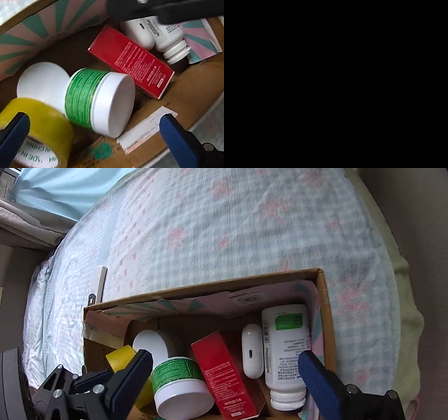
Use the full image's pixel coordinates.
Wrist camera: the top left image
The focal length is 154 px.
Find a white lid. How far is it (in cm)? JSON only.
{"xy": [98, 102], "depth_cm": 13.5}
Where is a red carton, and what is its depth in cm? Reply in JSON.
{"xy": [133, 60], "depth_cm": 17.6}
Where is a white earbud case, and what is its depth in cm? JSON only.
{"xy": [138, 30], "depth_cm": 18.0}
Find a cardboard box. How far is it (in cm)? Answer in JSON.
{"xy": [190, 87], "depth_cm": 15.7}
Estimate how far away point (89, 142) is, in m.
0.20
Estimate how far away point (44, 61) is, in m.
0.21
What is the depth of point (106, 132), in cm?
14.0
